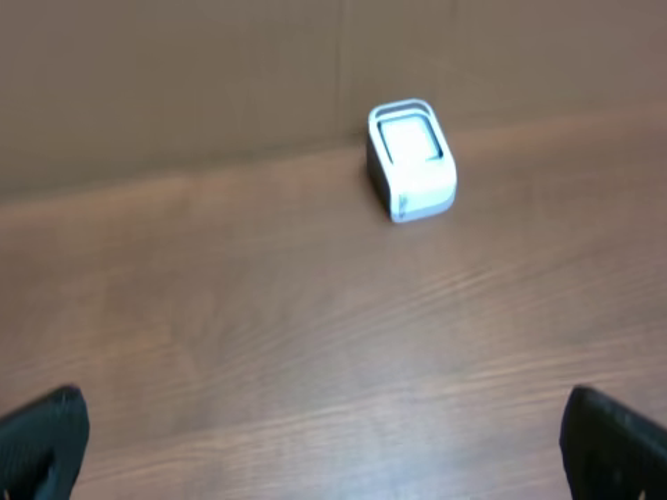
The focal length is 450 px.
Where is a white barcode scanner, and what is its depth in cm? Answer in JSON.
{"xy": [412, 167], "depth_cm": 55.6}
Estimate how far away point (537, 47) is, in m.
0.622
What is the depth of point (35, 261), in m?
0.564
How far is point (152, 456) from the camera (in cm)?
42.3
